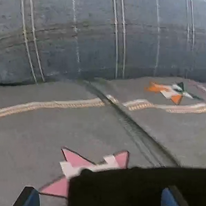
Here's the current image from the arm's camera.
<question>How far is it from the big blue plaid pillow at column 76, row 4 over to the surface at column 132, row 53, in centimeters? Digits only.</question>
<answer>13.9</answer>
<question>How far is it from the surface at column 194, row 63 over to the surface at column 102, row 131, in centimeters? Digits only.</question>
<answer>29.9</answer>
<question>How far is it from the surface at column 61, row 77 over to the surface at column 16, row 101, in centimeters? Digits only.</question>
<answer>10.6</answer>
<question>How far is it from the surface at column 29, row 75 over to the surface at column 167, row 130, in centimeters? Digits only.</question>
<answer>25.0</answer>
<question>Who's closer to the camera, the surface at column 16, row 101 or the surface at column 29, row 75?</question>
<answer>surface at column 16, row 101</answer>
<question>At what distance from the camera does the big blue plaid pillow at column 76, row 4 appear, in centimeters? Digits only.</question>
<answer>33.5</answer>
